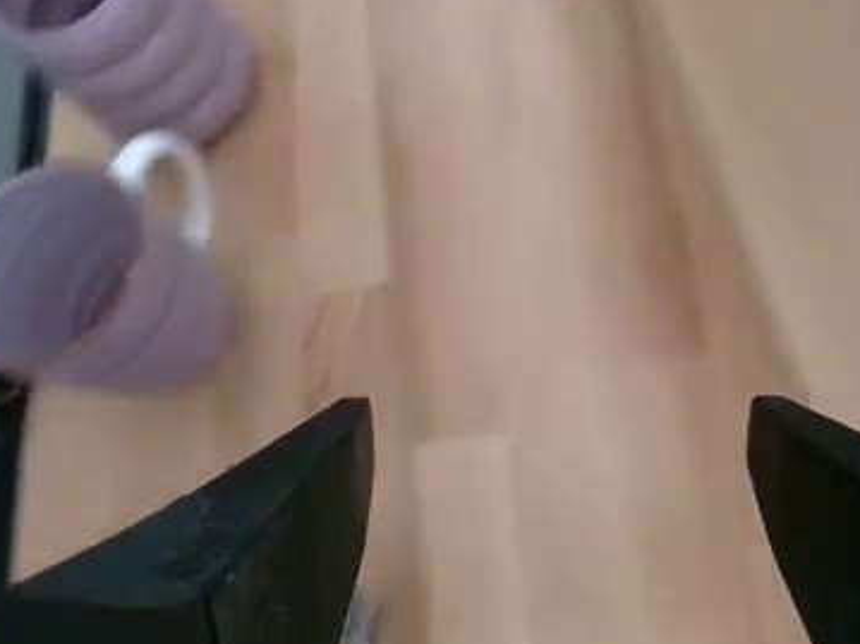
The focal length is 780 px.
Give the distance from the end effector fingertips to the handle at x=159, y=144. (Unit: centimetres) approx. 28 centimetres
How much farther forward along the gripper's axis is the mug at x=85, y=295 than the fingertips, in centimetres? approx. 23 centimetres
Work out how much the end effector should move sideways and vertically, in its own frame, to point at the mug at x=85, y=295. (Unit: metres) left by 0.20 metres, then down by 0.07 metres
